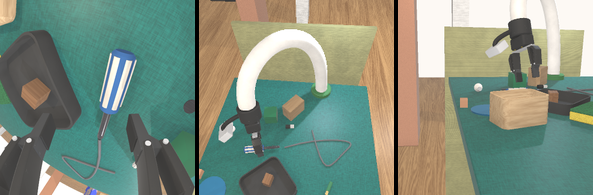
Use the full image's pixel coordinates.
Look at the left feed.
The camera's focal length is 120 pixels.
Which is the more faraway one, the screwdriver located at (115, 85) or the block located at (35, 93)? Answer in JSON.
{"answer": "block"}
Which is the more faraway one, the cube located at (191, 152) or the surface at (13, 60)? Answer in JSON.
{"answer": "surface at (13, 60)"}
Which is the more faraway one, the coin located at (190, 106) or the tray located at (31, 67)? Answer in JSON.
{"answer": "tray"}
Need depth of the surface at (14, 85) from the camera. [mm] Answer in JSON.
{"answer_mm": 218}
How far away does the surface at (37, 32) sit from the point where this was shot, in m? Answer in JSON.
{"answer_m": 0.124}
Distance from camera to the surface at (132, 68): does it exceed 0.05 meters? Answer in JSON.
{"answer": true}
